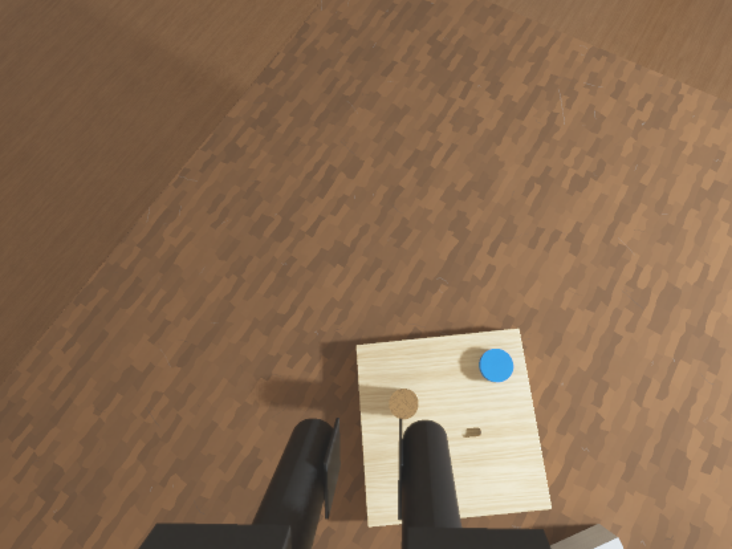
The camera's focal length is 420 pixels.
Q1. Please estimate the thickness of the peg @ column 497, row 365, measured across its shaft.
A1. Approximately 3 centimeters.

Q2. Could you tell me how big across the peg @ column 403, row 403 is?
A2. Approximately 3 centimeters.

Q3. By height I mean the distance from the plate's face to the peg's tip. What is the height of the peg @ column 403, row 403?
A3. Approximately 5 centimeters.

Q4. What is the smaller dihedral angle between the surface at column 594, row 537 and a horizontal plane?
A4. Approximately 90°.

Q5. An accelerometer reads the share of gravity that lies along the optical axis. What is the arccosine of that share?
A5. Approximately 17°.

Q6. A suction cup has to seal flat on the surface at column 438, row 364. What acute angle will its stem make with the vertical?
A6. Approximately 0°.

